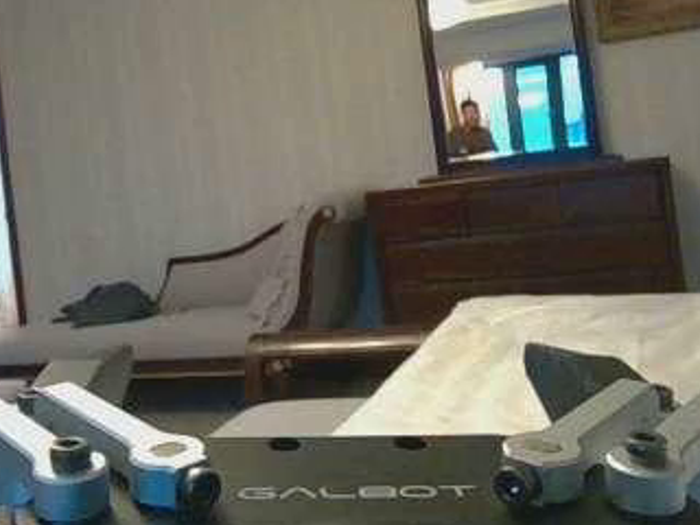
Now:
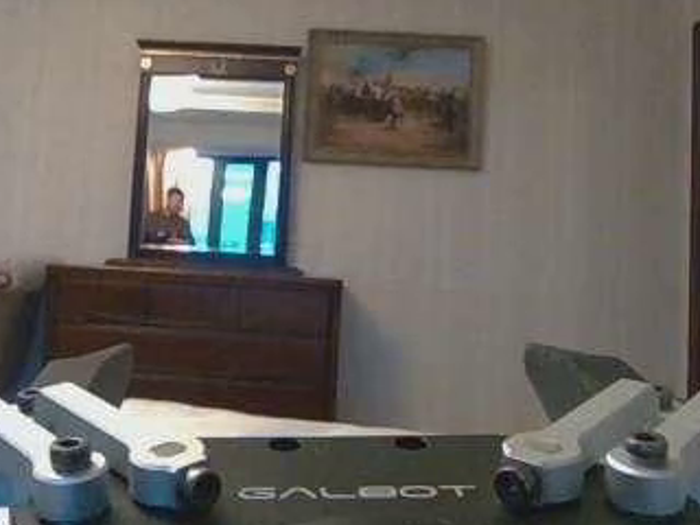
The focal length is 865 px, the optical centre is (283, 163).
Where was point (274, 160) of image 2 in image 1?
[567, 52]
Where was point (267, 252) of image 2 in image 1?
[578, 144]
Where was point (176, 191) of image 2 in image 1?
[469, 104]
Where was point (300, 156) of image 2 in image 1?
[596, 39]
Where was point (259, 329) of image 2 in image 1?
[587, 220]
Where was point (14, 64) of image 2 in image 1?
[295, 13]
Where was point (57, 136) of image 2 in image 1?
[349, 72]
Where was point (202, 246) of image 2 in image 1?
[507, 150]
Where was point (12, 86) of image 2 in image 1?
[297, 34]
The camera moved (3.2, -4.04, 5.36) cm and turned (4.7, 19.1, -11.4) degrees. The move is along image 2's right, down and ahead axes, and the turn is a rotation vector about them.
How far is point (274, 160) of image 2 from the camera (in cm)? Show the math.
In image 1: (567, 52)
Lens distortion: small
Without the rotation = (567, 52) rotated by (-4.7, -19.1, 11.4) degrees = (278, 155)
Shift in y = 155 - 160 = -5 px, too small to triangulate
Estimated depth ≈ 377.3 cm
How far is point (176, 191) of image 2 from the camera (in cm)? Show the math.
In image 1: (469, 104)
Lens distortion: small
Without the rotation = (469, 104) rotated by (-4.7, -19.1, 11.4) degrees = (180, 184)
Shift in y = 184 - 191 = -7 px, too small to triangulate
Estimated depth ≈ 376.0 cm
